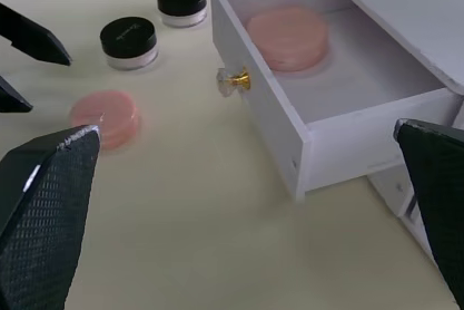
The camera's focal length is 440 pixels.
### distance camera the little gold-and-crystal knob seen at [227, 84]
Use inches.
The little gold-and-crystal knob seen at [227, 84] sits about 10.3 in away.

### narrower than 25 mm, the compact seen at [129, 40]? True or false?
false

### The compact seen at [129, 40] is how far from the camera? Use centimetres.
Approximately 40.9 cm.

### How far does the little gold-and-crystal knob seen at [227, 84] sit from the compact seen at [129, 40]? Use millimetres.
About 177 mm.

